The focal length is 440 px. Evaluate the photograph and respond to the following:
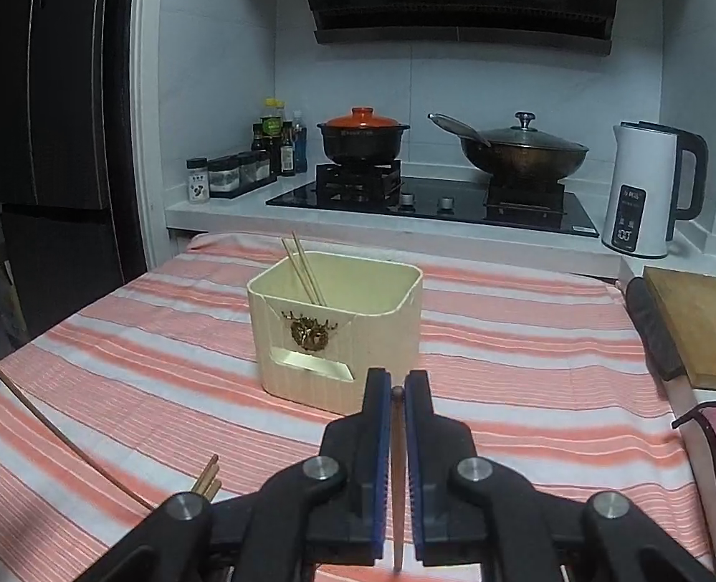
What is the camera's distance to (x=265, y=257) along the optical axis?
0.867m

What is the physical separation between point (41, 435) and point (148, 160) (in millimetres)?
744

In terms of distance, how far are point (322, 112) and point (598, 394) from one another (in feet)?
4.165

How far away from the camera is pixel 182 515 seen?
0.209 feet

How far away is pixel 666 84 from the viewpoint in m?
0.941

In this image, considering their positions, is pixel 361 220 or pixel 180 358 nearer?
pixel 180 358

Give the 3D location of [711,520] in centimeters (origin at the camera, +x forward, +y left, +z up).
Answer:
(23.6, -28.1, -19.6)

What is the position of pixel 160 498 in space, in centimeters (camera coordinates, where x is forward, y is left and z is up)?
(33.6, 18.0, -18.7)

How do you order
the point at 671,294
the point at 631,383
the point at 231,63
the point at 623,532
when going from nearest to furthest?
the point at 623,532 → the point at 631,383 → the point at 671,294 → the point at 231,63

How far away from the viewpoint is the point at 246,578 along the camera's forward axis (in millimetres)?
51

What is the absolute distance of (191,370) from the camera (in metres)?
0.519

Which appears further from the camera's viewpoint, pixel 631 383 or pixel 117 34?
pixel 117 34

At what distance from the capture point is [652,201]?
648mm

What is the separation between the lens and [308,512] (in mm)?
70

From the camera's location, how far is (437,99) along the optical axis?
1265mm

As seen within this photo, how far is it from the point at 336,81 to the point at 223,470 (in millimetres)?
1295

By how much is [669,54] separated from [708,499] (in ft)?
4.012

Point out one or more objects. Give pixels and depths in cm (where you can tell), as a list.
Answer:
- cream utensil holder (338,327): 40.6 cm
- wok (521,155): 87.7 cm
- orange-lidded pot (363,137): 105.1 cm
- stove (424,198): 107.7 cm
- white kettle (646,198): 65.1 cm
- chopstick (399,485)
